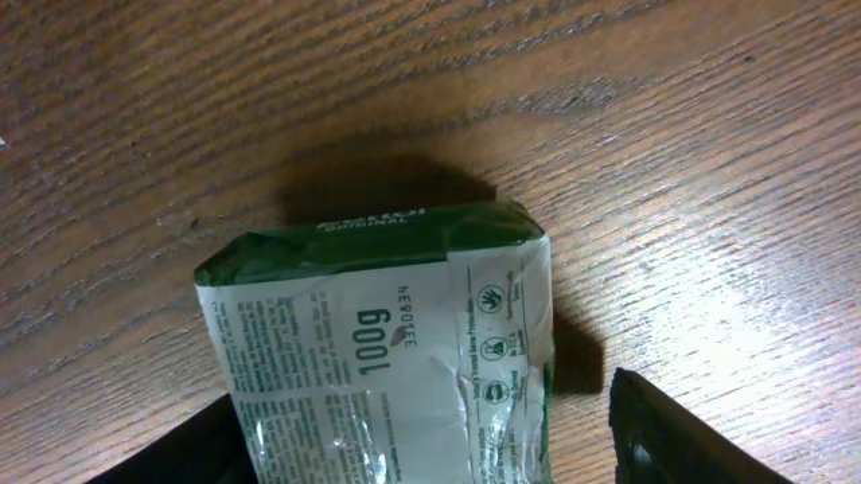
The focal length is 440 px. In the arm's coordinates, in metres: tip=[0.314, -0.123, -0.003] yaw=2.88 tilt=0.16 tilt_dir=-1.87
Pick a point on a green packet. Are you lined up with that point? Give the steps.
Green packet: at (378, 313)
Spot straight below the gripper: (425, 401)
Gap right in the picture ≈ -0.007 m
Gap up in the picture ≈ 0.031 m
Picture right, in the arm's axes = (cos(yaw), sin(yaw)) = (cos(2.88), sin(2.88)) = (-0.966, 0.259)
Picture up, in the arm's axes = (-sin(yaw), cos(yaw)) = (-0.259, -0.966)
Move = gap right × picture right + gap up × picture up = -0.007 × (-0.966, 0.259) + 0.031 × (-0.259, -0.966) = (-0.001, -0.032) m
New position = tip + move = (0.314, -0.123) + (-0.001, -0.032) = (0.313, -0.155) m
Distance to move = √((-0.001)² + (-0.032)²) = 0.032 m
Lined up (within 0.02 m)? 0.032 ≥ 0.02, so no
